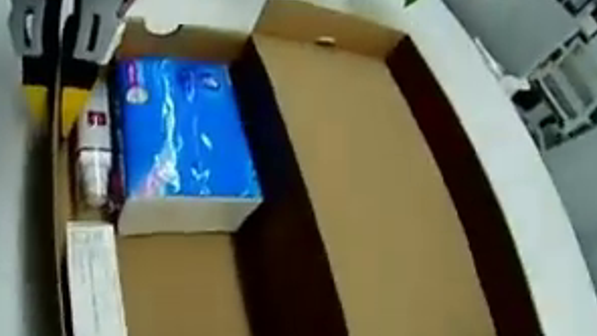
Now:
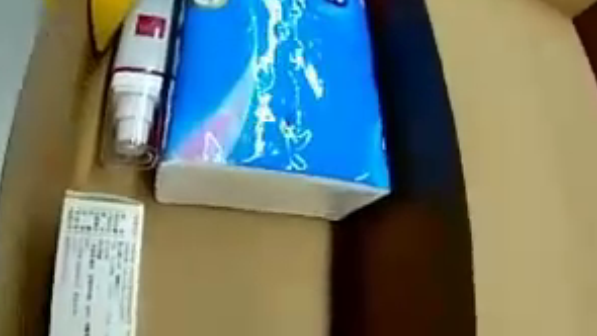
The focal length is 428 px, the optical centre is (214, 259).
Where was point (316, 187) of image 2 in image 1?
[218, 204]
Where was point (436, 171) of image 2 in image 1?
[288, 178]
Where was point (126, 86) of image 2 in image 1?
[87, 159]
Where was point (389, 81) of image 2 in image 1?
[253, 133]
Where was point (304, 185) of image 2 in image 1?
[211, 204]
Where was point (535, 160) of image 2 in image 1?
[354, 159]
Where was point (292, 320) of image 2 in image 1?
[219, 298]
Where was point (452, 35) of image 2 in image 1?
[289, 95]
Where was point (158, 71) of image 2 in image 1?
[106, 148]
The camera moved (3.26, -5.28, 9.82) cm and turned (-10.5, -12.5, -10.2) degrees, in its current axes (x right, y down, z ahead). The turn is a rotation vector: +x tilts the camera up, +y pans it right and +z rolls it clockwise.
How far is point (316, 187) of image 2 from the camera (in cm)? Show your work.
In image 1: (218, 204)
Lens distortion: small
With the camera's turn undone = (218, 204) rotated by (10.5, 12.5, 10.2) degrees = (333, 129)
Shift in y = 129 − 187 = -58 px
Pixels from centre = 129 − 259 = -130 px
Depth = (focal length × move down − pixels from centre × move ahead) / shift = (428 × (-5.28) − (-130) × 9.82) / (-58) = (-2259.84 − (-1276.6)) / (-58) = -983.24 / (-58) = 17.0 cm
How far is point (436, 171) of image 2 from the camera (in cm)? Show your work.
In image 1: (288, 178)
Lens distortion: too large to triangulate
Estimated depth ≈ 15.2 cm
